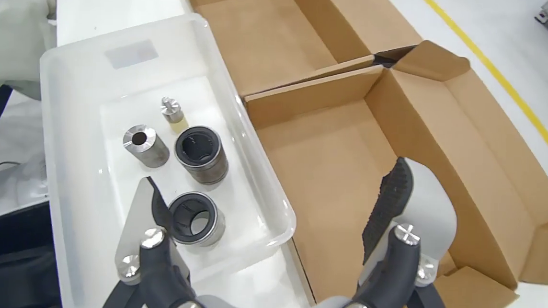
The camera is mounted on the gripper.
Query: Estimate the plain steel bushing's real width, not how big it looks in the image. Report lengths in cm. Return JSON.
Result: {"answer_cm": 3.6}
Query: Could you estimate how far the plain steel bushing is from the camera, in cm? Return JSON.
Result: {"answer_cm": 26.4}
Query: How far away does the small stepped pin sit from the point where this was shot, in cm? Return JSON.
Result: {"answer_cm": 28.9}
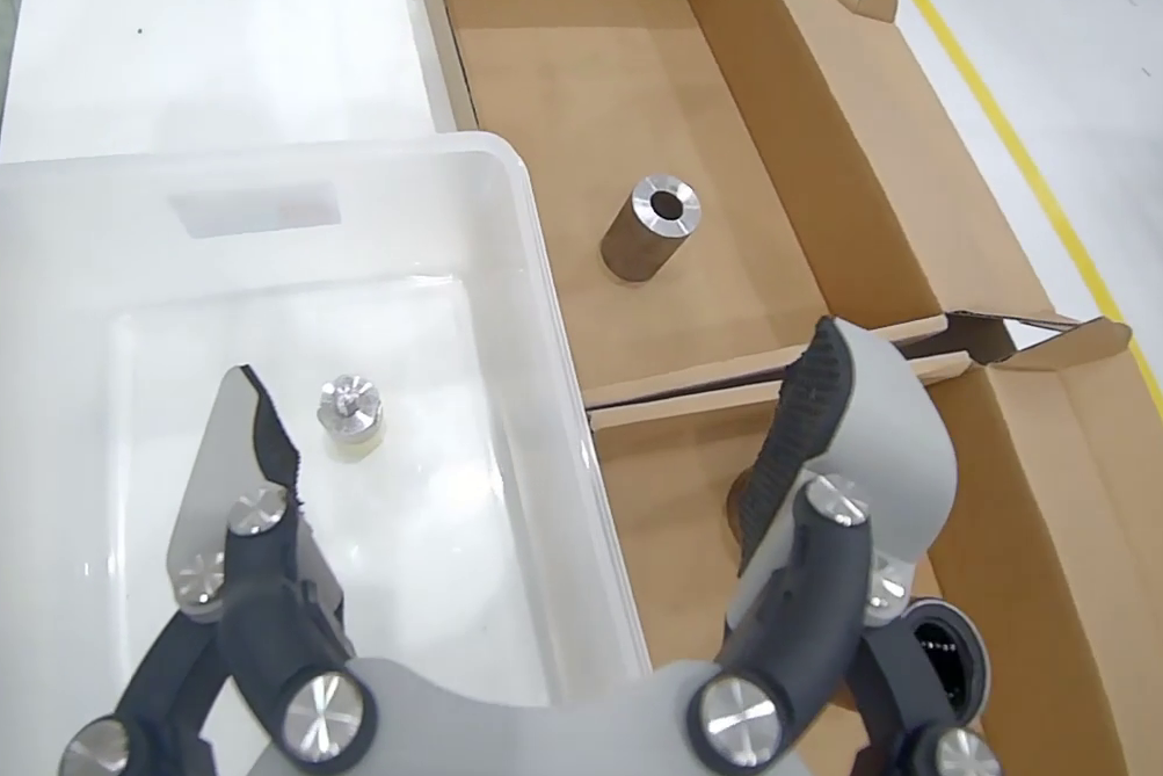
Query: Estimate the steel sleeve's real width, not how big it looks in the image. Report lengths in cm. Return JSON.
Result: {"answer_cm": 3.5}
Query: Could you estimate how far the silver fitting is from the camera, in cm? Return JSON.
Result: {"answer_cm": 21.7}
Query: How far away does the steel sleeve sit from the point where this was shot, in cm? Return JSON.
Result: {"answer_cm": 27.8}
